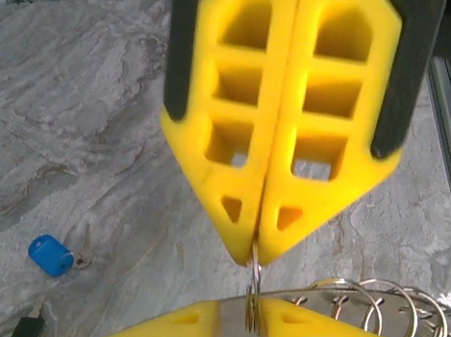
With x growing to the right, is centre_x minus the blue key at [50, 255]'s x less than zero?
no
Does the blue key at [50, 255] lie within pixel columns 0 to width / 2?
yes
